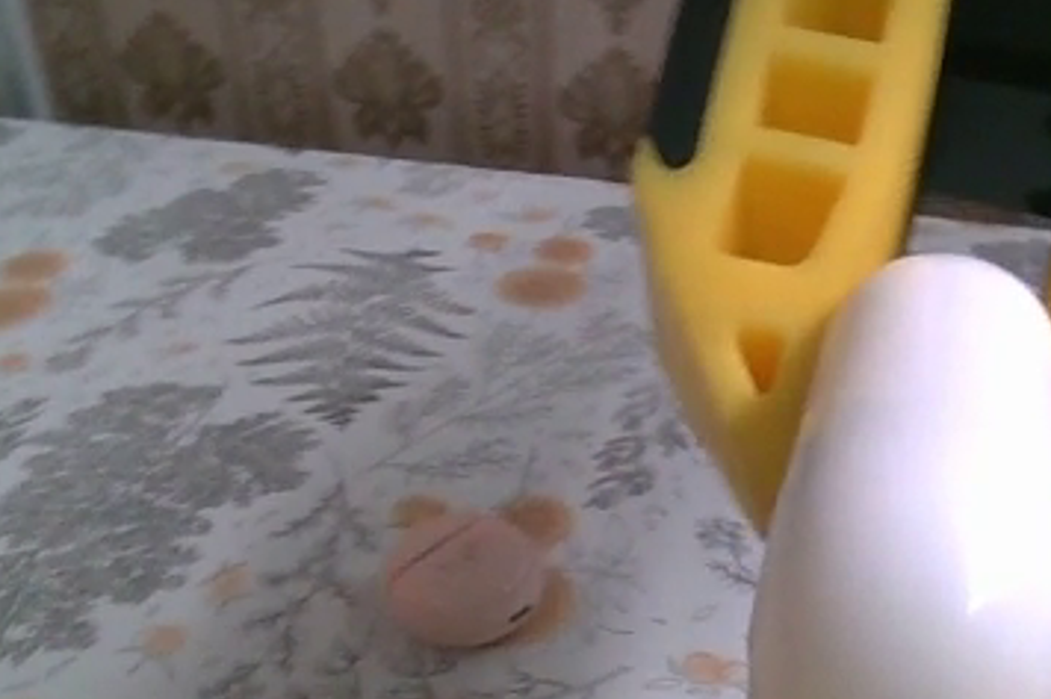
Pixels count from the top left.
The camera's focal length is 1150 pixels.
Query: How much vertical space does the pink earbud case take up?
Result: 2.1 cm
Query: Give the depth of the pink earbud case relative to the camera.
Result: 34.5 cm
